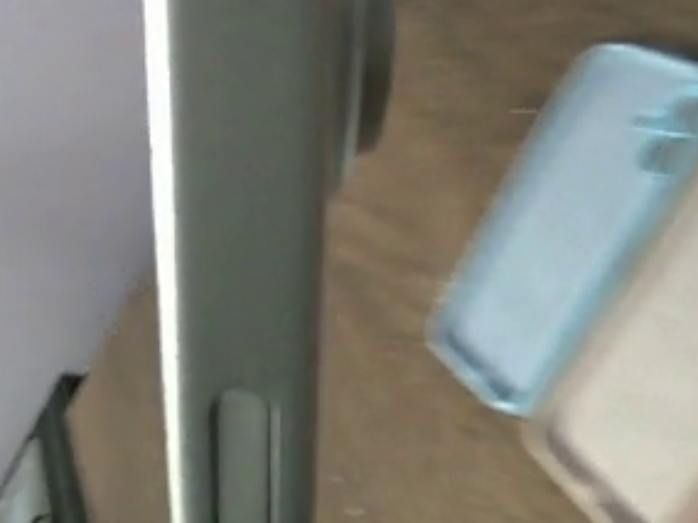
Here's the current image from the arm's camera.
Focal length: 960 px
Q: How far back from the lens is the spot at pixel (x=620, y=268)?
A. 37.2 cm
B. 235.1 cm
C. 68.7 cm
D. 127.1 cm
A: A.
Q: In the actual world, the spot at pixel (x=514, y=30) is how far from the spot at pixel (x=541, y=320)?
A. 9.0 cm
B. 4.9 cm
C. 16.6 cm
D. 30.8 cm
A: C.
Q: What depth does the camera see the spot at pixel (x=541, y=320) at?
A. 21.2 cm
B. 11.3 cm
C. 39.8 cm
D. 6.0 cm
A: C.
Q: Give the range difference of the spot at pixel (x=72, y=246) relative to the spot at pixel (x=514, y=30).
A. 55.0 cm
B. 33.6 cm
A: B.
Q: How far is the spot at pixel (x=586, y=8) from where the picture was taken?
A. 82.1 cm
B. 45.0 cm
A: B.
